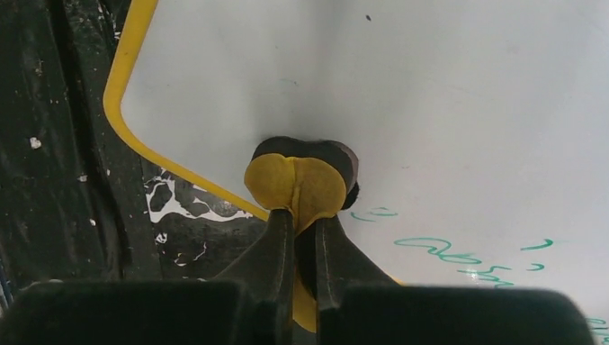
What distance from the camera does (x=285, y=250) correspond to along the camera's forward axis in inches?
3.82

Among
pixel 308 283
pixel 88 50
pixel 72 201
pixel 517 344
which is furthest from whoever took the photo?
pixel 72 201

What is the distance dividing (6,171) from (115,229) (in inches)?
2.55

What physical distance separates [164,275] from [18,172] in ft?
0.32

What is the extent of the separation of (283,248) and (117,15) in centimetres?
16.0

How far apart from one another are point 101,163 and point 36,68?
0.06m

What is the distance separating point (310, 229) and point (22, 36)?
18.1 cm

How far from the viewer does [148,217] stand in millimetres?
225

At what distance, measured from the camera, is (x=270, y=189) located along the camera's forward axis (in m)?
0.12

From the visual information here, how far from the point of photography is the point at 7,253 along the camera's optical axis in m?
0.23

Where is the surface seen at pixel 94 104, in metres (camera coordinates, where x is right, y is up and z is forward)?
(-0.111, 0.036, 0.206)

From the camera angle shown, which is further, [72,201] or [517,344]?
[72,201]

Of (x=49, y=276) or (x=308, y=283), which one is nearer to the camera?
(x=308, y=283)

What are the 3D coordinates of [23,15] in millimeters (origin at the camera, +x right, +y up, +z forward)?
(-138, 77, 190)

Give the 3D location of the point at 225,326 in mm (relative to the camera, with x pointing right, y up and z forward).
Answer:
(-7, -13, 35)

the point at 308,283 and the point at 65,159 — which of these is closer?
the point at 308,283

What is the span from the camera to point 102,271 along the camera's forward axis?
23.7 centimetres

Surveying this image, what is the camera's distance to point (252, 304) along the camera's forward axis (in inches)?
1.71

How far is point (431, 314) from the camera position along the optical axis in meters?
0.03

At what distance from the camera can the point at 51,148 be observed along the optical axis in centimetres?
21.3

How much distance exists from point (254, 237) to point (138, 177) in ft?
0.24

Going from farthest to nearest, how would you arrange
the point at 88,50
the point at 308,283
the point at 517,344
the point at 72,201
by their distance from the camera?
the point at 72,201 > the point at 88,50 > the point at 308,283 > the point at 517,344

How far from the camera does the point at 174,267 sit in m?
0.23
